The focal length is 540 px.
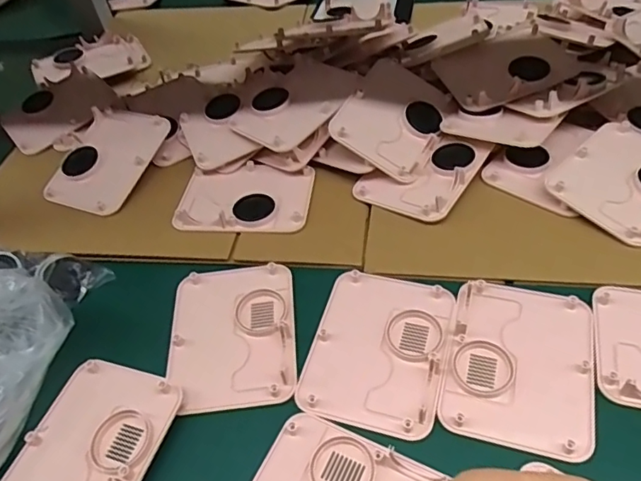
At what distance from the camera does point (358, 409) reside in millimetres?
371

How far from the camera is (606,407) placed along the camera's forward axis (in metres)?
0.35

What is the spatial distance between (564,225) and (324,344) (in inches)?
8.97

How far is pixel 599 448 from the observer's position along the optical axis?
0.34 m

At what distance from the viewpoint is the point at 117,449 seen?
365 mm

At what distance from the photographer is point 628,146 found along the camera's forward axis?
1.629 feet

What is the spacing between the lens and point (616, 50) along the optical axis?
0.60m

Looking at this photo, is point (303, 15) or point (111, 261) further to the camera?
point (303, 15)

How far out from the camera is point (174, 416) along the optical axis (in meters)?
0.37

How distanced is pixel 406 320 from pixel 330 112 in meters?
0.23

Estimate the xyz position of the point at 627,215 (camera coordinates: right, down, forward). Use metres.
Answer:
(0.255, -0.021, 0.449)

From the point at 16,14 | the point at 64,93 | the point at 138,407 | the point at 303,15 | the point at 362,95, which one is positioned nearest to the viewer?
the point at 138,407

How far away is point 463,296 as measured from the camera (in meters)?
0.42

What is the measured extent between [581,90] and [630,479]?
0.35m

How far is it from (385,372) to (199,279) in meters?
0.18

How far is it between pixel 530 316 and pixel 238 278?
234 millimetres

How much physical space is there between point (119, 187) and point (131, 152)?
4.0 centimetres

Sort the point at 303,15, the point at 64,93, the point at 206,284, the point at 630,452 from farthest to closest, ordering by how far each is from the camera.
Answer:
1. the point at 303,15
2. the point at 64,93
3. the point at 206,284
4. the point at 630,452

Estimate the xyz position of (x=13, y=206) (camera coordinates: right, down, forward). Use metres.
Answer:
(-0.318, -0.035, 0.558)

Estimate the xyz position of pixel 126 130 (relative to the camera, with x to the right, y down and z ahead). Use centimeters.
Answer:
(-20.6, -11.7, 57.1)

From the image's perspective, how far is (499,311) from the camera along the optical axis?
40.9cm

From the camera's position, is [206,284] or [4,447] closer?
[4,447]
